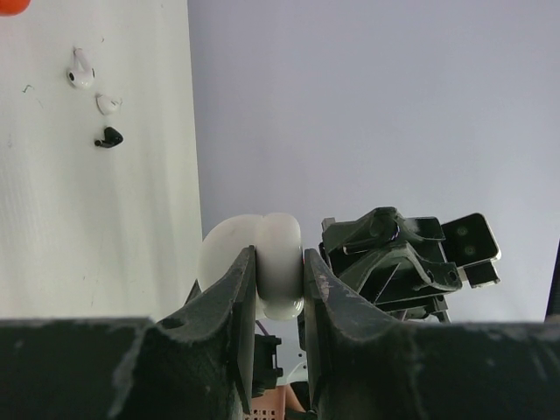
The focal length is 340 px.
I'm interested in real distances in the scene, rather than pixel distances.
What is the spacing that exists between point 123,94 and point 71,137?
0.376 feet

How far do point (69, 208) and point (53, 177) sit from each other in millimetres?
28

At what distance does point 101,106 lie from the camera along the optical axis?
28.6cm

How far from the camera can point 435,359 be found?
0.112 feet

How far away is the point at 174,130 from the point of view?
1.750ft

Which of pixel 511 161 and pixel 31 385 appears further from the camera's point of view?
pixel 511 161

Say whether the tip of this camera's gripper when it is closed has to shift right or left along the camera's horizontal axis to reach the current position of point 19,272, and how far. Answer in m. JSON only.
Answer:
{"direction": "left", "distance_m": 0.148}

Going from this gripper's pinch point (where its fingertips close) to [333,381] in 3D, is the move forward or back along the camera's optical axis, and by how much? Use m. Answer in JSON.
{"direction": "back", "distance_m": 0.077}

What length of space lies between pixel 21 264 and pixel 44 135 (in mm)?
82

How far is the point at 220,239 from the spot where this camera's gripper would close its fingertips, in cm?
2.9

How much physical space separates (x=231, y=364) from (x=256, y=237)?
0.244 feet

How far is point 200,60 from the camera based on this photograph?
28.45 inches

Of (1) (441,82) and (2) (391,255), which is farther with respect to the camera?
(1) (441,82)

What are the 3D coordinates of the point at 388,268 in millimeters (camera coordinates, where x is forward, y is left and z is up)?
(222, -67, -38)

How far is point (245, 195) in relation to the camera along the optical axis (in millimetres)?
796

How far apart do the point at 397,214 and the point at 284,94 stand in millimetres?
601

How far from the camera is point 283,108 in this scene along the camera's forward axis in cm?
75.5

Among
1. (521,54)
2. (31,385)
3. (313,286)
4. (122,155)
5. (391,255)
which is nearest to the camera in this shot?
(31,385)

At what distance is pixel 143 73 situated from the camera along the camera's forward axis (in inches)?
15.59

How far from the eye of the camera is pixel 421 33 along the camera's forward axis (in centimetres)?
72.6

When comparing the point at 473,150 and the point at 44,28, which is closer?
the point at 44,28

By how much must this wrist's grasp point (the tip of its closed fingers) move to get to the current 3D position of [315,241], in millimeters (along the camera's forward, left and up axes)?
(672, -74, -59)

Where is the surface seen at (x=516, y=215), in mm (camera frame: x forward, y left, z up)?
(829, -567, -16)

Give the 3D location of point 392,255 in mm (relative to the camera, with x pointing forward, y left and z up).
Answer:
(205, -64, -28)

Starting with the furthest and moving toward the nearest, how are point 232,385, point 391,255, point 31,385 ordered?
point 391,255 > point 232,385 > point 31,385

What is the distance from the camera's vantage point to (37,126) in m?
0.21

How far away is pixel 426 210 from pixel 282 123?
1.314 ft
